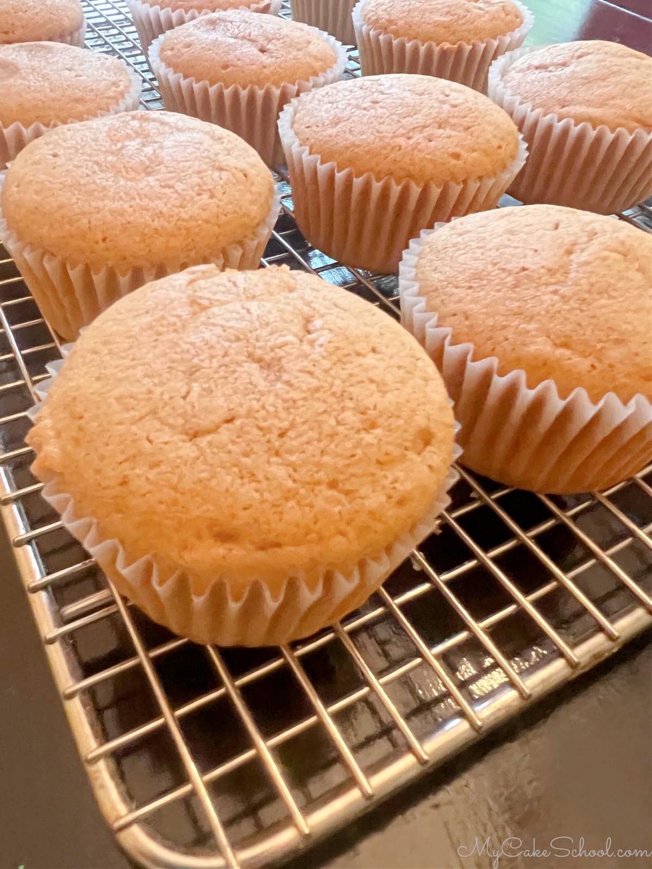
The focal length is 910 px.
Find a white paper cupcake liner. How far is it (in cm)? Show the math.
Position in the image: (221, 595)
Endpoints: (64, 526), (367, 595)
Apparent size = √((367 − 64)² + (595 − 526)²) = 311 px
Physical size ≈ 5.1 cm
Distance = focal length × physical size / apparent size = 910 × 5.1 / 311 = 14.9 cm
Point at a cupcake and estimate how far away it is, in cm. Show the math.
Position in the image: (247, 450)
Endpoints: (28, 436), (449, 464)
Apparent size = √((449 − 28)² + (464 − 436)²) = 422 px
Physical size ≈ 6.9 cm
Distance = focal length × physical size / apparent size = 910 × 6.9 / 422 = 14.9 cm
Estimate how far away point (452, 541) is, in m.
0.18
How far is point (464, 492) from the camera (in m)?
0.20
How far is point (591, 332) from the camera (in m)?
0.18
